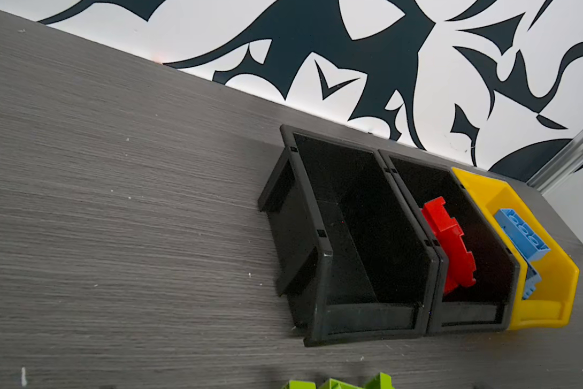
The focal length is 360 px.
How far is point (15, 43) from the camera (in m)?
0.379
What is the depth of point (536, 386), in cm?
38.0
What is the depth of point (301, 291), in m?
0.291
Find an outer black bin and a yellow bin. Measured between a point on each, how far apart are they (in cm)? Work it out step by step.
Outer black bin: pixel (359, 264), depth ≈ 37.7 cm
Yellow bin: pixel (544, 311), depth ≈ 40.1 cm
Offset across the image ≈ 21.7 cm
Depth offset = 40.1 - 37.7 = 2.4 cm
Distance = √(offset across the image² + depth offset²) = √(21.7² + 2.4²) = 21.8 cm
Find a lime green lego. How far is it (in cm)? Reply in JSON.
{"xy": [380, 387], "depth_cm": 26.5}
